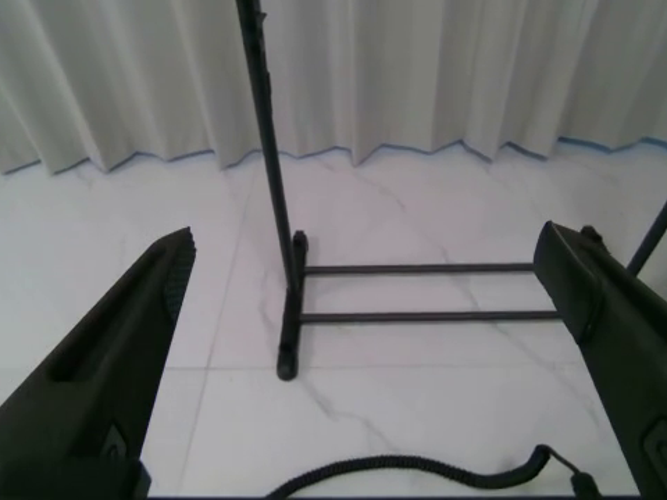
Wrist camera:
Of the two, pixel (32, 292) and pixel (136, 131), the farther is pixel (136, 131).
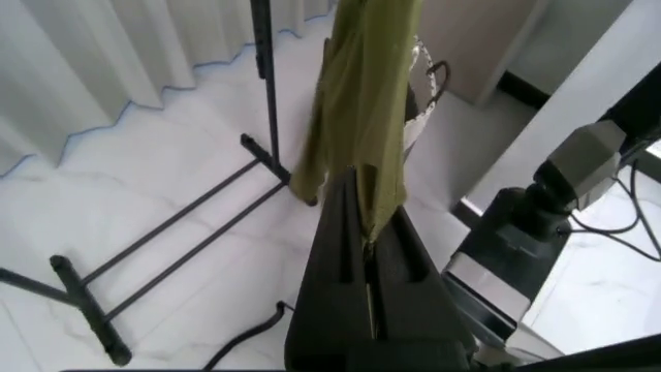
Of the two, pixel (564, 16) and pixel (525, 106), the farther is pixel (525, 106).
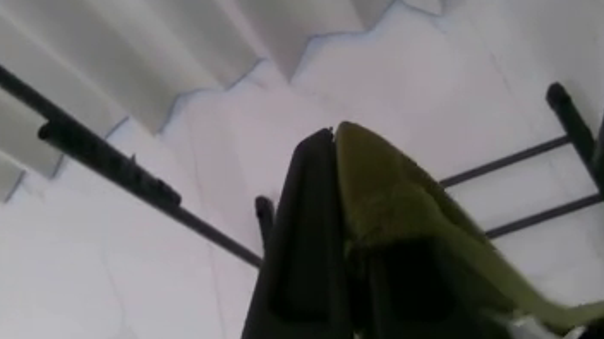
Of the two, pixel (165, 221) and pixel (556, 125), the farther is pixel (165, 221).
